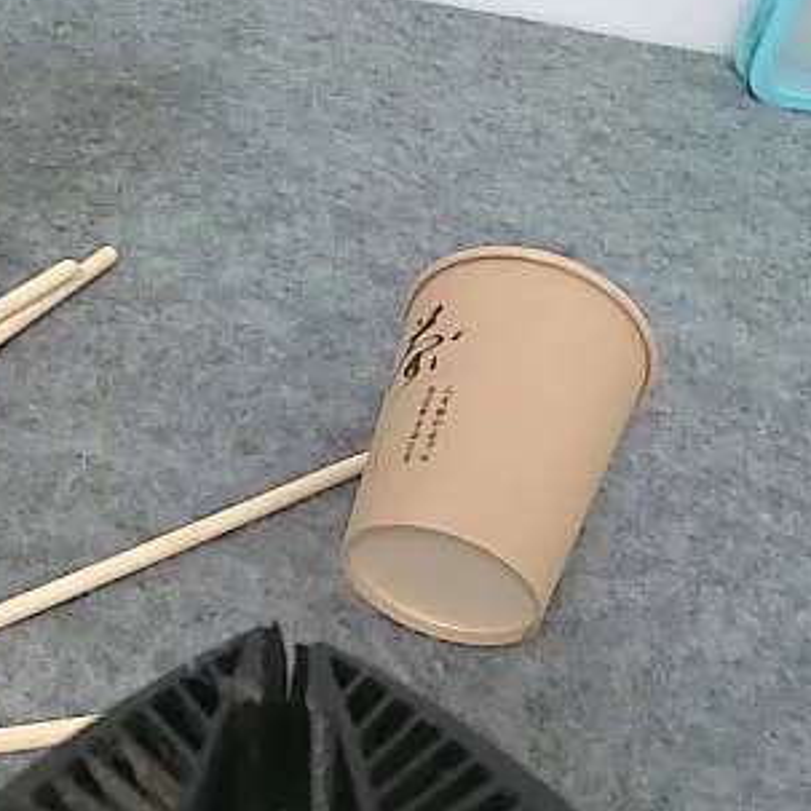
What is the distance between the camera and the cup? Roughly is fine.
=> 12 in.
narrower than 1.1 in, the cup? True or false?
=> False
Let me know the length of the cup. Roughly is fine.
=> 4 in end to end.
